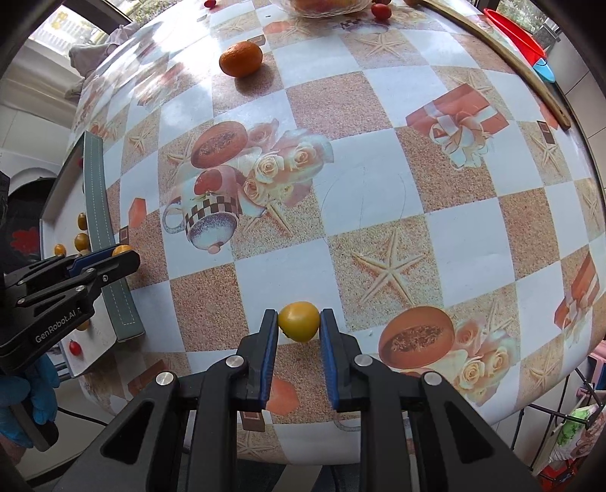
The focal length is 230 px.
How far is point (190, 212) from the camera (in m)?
0.168
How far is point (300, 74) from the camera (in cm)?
15.0
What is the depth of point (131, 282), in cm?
18.5
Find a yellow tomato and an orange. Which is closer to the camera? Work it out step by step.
Yellow tomato: pixel (297, 318), depth ≈ 11.0 cm
Orange: pixel (238, 62), depth ≈ 13.6 cm
Depths: 11.0 < 13.6
Answer: yellow tomato
